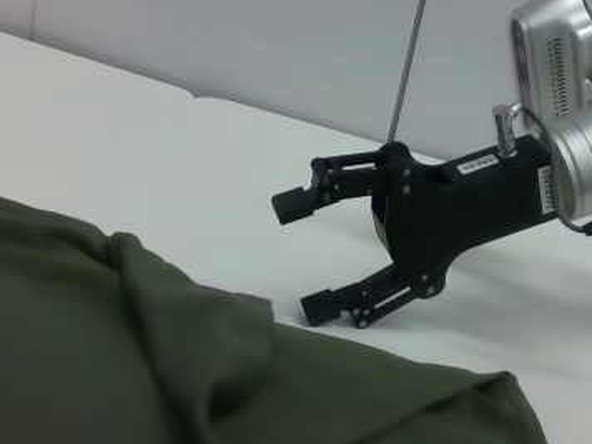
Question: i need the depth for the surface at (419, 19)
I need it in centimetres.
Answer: Depth: 81.8 centimetres.

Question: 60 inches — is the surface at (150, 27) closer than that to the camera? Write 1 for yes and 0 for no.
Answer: 1

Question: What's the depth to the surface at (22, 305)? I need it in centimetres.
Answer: Depth: 49.5 centimetres.

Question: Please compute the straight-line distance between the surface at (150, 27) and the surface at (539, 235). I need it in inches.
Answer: My estimate is 15.4 inches.

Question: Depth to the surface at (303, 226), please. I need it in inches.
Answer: It's about 25.8 inches away.

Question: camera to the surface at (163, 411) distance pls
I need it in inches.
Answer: Roughly 17.1 inches from the viewpoint.

